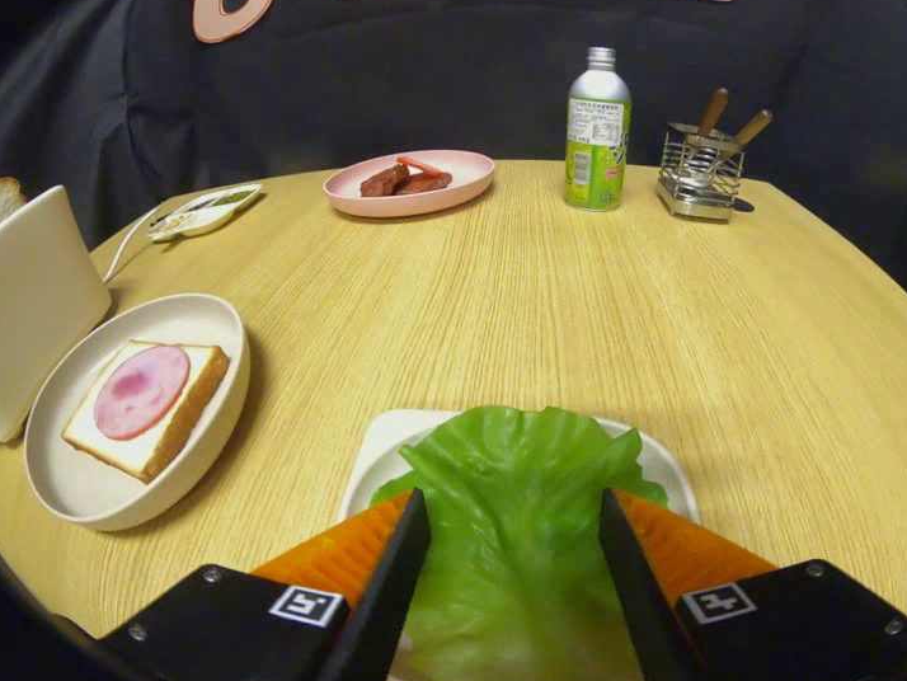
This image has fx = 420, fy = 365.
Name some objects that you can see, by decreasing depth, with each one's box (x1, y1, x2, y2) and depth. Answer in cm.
pink plate: [324, 150, 495, 217]; 49.7 cm
white plate: [149, 183, 262, 243]; 43.6 cm
metal wire utensil holder: [658, 122, 744, 221]; 37.5 cm
green bottle: [564, 47, 631, 211]; 33.0 cm

